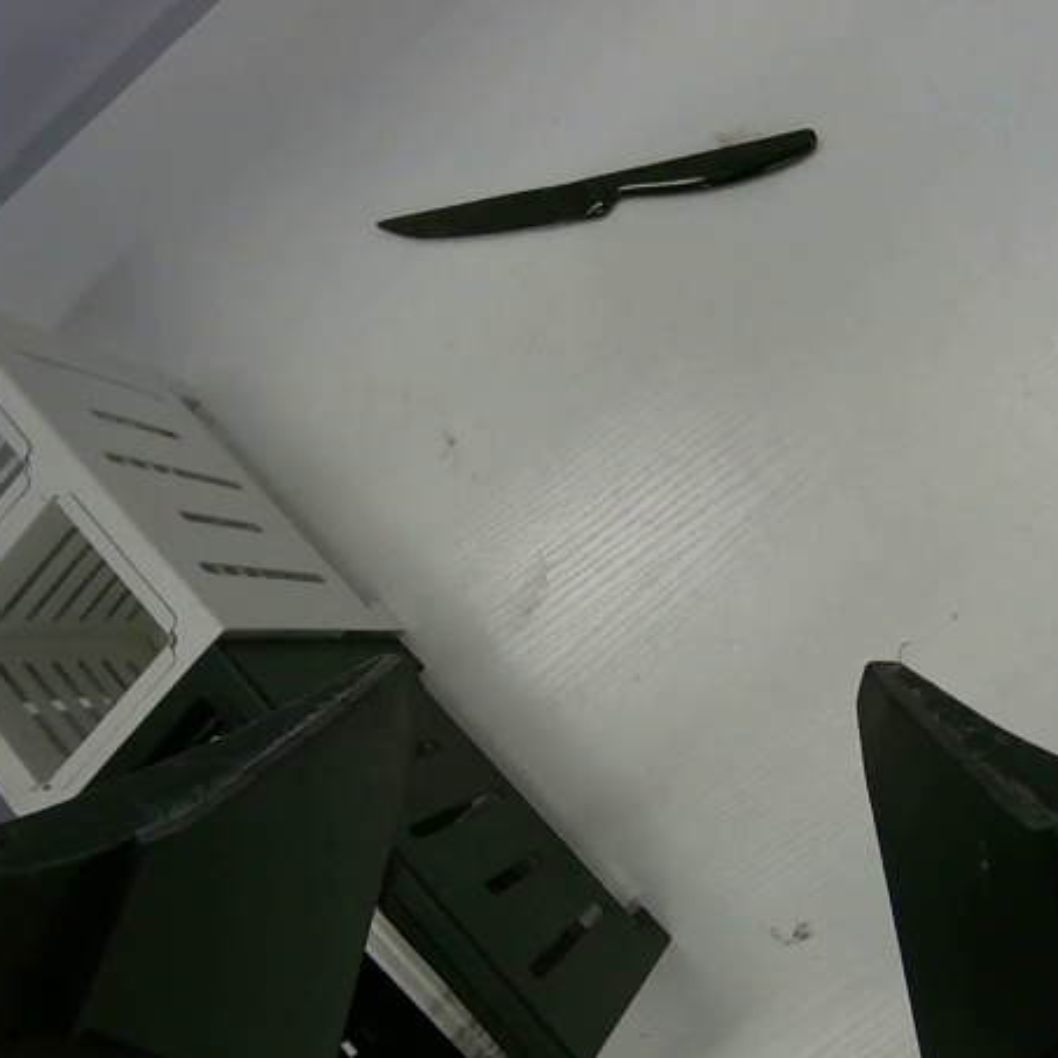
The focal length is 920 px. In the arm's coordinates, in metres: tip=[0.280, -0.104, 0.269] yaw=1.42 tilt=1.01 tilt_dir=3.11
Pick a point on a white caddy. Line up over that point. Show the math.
White caddy: at (71, 561)
Where the gripper would land: (766, 683)
Gap right in the picture ≈ -0.266 m
Gap up in the picture ≈ 0.047 m
Picture right, in the arm's axes = (cos(yaw), sin(yaw)) = (cos(1.42), sin(1.42)) = (0.150, 0.989)
Picture up, in the arm's axes = (-sin(yaw), cos(yaw)) = (-0.989, 0.150)
Move = gap right * picture right + gap up * picture up = -0.266 * (0.150, 0.989) + 0.047 * (-0.989, 0.150) = (-0.086, -0.256) m
Target = tip + move = (0.280, -0.104) + (-0.086, -0.256) = (0.194, -0.360) m
Distance to move = sqrt((-0.086)^2 + (-0.256)^2) = 0.270 m
Lined up already (within 0.02 m)? 0.270 >= 0.02, so no
